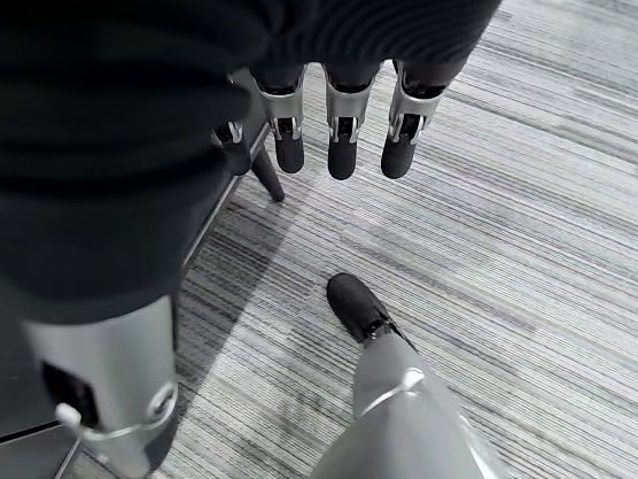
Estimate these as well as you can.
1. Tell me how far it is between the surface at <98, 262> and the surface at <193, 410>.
Around 58.1 cm
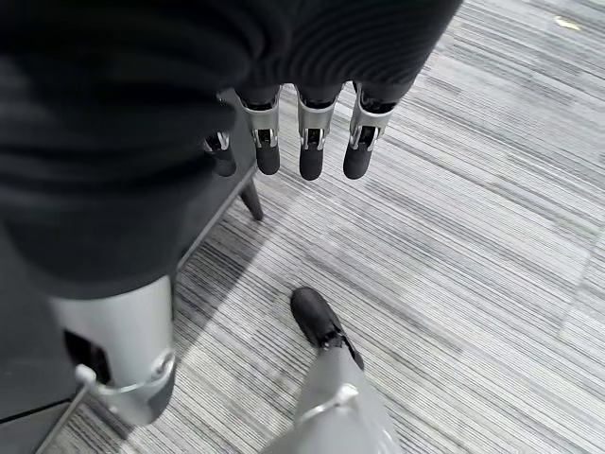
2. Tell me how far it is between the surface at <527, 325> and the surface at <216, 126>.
Around 66.7 cm
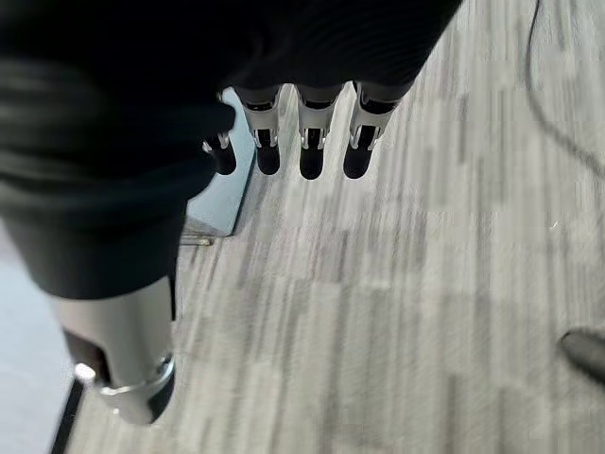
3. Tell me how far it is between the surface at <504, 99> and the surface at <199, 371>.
Around 103.5 cm
